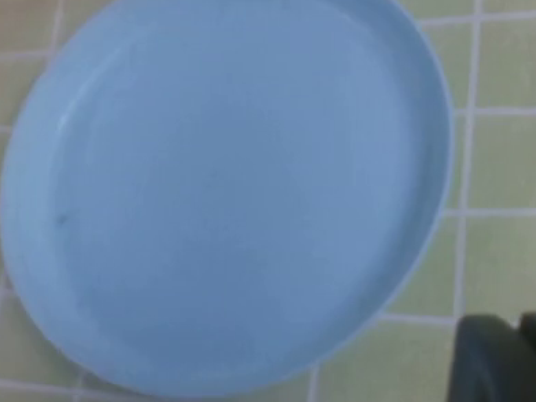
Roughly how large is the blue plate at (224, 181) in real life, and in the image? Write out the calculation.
Actual size ≈ 19.1 cm
Edge pixels: (54, 345), (397, 2)
Size in pixels = √((397 − 54)² + (345 − 2)²) = 485 px
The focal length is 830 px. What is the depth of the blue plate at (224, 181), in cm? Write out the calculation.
Distance from the camera = focal length × actual size / size in pixels = 830 × 19.1 / 485 = 32.7 cm
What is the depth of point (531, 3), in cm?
32.8
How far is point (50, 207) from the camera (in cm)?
36.3
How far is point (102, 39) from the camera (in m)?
0.387
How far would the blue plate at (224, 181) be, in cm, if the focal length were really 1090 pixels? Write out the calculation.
Distance from the camera = focal length × actual size / size in pixels = 1090 × 19.1 / 485 = 42.9 cm
